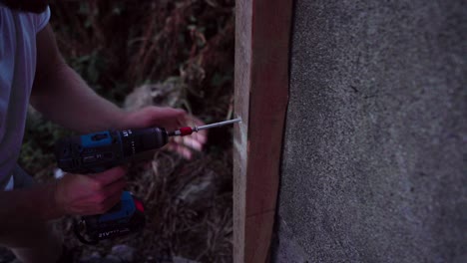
Does the cordless drill measure wider than 40 cm across?
a. No
b. Yes
Answer: a
How far away from the viewer does the cordless drill sit?
a. 54.8 cm
b. 95.9 cm
Answer: b
